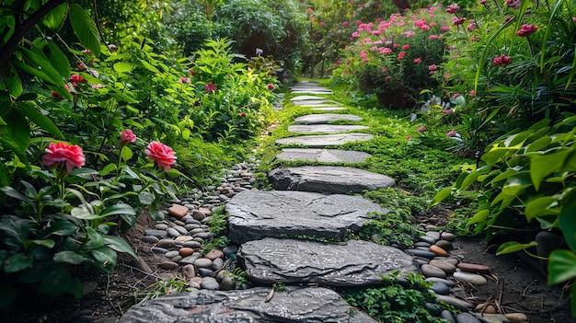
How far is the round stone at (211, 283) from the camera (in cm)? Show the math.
Endpoints: (200, 284), (219, 284)
Actual span ≈ 7.4 cm
Apparent span = 219 - 200 = 19 px
Focal length ≈ 350 px
Depth = focal length × actual span / apparent span = 350 × 7.4 / 19 = 136.3 cm
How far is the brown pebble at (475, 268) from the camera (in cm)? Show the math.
Endpoints: (456, 266), (489, 269)
Actual span ≈ 13.4 cm
Apparent span = √((489 - 456)² + (269 - 266)²) = 33 px
Depth = focal length × actual span / apparent span = 350 × 13.4 / 33 = 142.1 cm
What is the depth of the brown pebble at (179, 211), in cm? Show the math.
Endpoints: (169, 206), (186, 214)
Actual span ≈ 10.3 cm
Apparent span = √((186 - 169)² + (214 - 206)²) = 19 px
Depth = focal length × actual span / apparent span = 350 × 10.3 / 19 = 189.7 cm
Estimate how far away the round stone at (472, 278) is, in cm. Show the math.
Endpoints: (453, 274), (487, 282)
Actual span ≈ 13.6 cm
Apparent span = √((487 - 453)² + (282 - 274)²) = 35 px
Depth = focal length × actual span / apparent span = 350 × 13.6 / 35 = 136.0 cm
